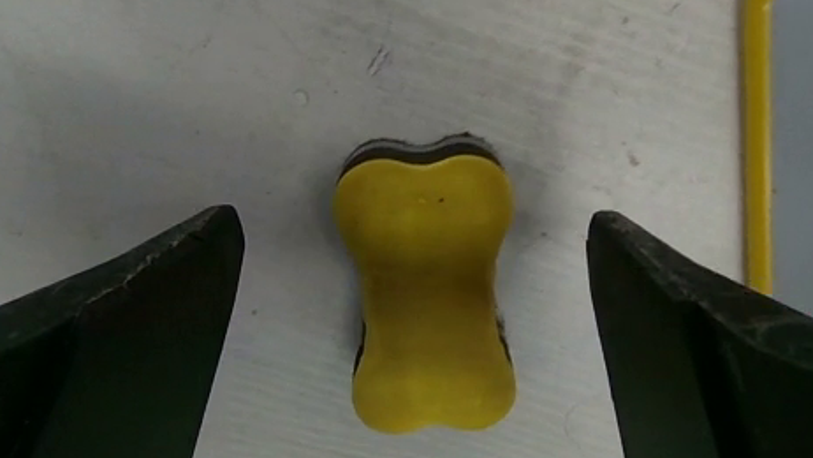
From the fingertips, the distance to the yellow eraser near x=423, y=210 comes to 4 millimeters.
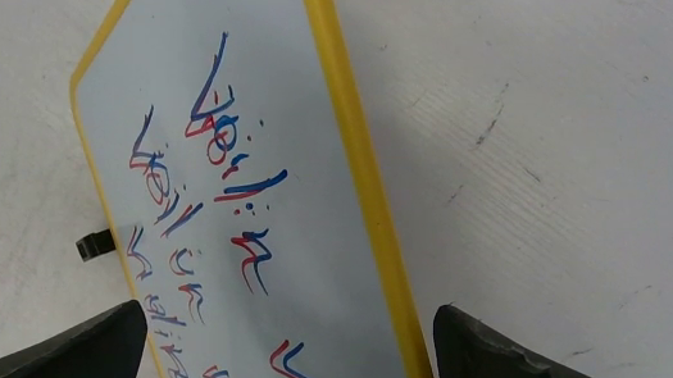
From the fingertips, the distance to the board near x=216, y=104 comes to 74 millimeters.
